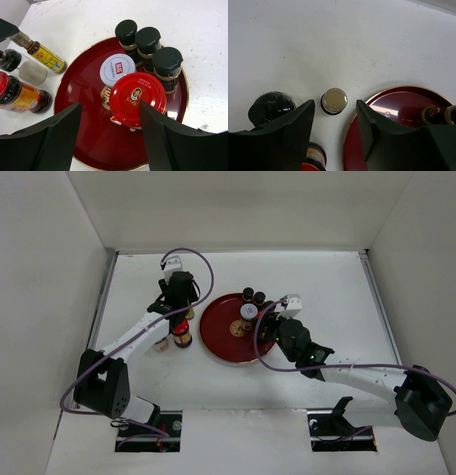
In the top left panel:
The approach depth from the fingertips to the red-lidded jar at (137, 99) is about 1 centimetre.
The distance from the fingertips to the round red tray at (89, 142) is 19 centimetres.
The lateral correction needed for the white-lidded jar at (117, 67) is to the right.
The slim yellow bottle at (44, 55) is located 28 centimetres from the end effector's fingertips.
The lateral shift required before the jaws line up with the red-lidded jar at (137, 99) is 3 centimetres to the right.
